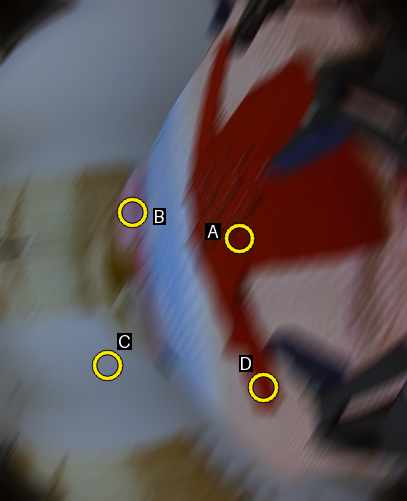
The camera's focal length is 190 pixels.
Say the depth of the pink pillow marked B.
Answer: The camera is 1.43 m from the pink pillow marked B.
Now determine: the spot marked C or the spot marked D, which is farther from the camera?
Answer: The spot marked C is the more distant one.
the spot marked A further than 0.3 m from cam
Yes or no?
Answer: yes
